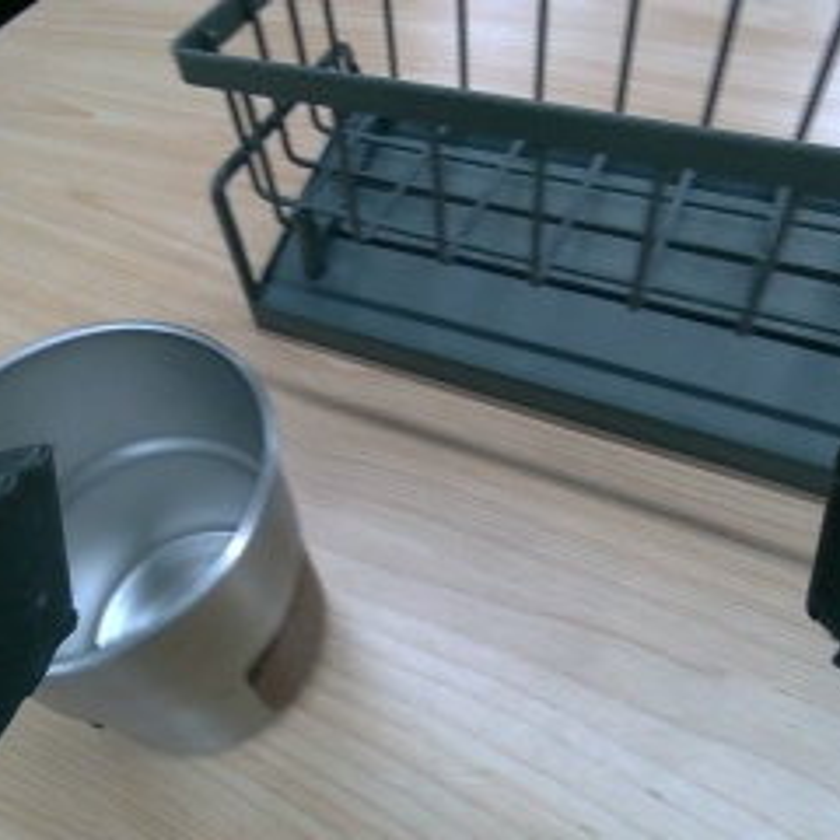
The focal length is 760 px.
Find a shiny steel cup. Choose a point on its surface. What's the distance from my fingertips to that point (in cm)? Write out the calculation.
Where the fingertips would meet: at (433, 463), depth ~ 11.2 cm
Shiny steel cup: at (180, 666), depth ~ 13.9 cm
Ahead = object depth - fingertip depth = 13.9 - 11.2 = 2.7 cm
Right of the fingertips ~ -4.4 cm
Down from the fingertips ~ 3.9 cm
Distance = sqrt(ahead**2 + right**2 + down**2) = sqrt(2.7**2 + (-4.4)**2 + 3.9**2) = 6.5 cm
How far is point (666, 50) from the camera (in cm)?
35.3
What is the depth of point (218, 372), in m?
0.17
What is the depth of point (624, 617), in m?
0.20
